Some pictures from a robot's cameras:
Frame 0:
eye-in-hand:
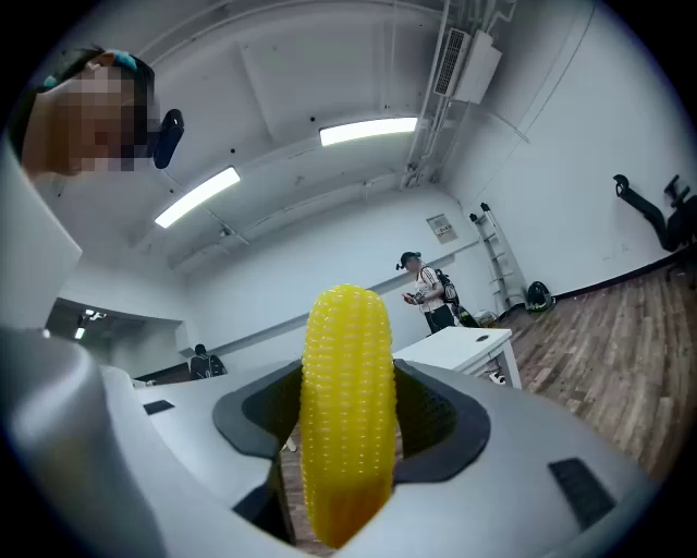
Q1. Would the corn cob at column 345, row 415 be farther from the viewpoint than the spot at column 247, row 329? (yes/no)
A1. no

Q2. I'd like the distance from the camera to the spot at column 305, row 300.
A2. approximately 7.9 ft

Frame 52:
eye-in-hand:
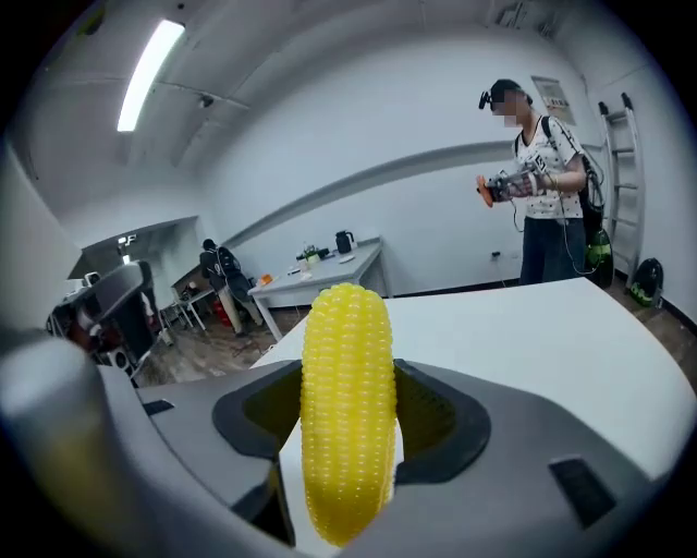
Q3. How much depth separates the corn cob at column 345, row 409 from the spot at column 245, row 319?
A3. approximately 8.0 ft

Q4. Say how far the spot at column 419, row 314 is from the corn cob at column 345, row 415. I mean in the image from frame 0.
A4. approximately 8.6 ft

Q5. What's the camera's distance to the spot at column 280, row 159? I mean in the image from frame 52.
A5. approximately 5.1 ft

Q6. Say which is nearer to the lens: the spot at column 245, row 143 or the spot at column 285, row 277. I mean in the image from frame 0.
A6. the spot at column 245, row 143

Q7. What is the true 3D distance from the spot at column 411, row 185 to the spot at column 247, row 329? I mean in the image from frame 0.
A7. approximately 12.9 ft

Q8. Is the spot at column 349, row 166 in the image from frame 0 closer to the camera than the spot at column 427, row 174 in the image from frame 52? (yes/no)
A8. no

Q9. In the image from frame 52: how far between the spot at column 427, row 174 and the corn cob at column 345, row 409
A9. approximately 5.7 ft

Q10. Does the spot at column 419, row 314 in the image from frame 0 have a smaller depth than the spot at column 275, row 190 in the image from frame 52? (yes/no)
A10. no

